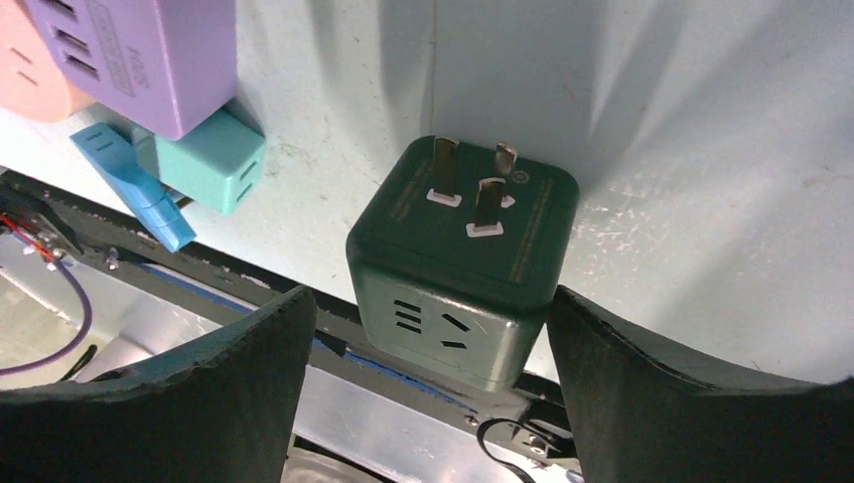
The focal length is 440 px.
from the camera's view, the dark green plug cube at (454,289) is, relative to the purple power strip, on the right.
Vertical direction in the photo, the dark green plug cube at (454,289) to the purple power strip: up.
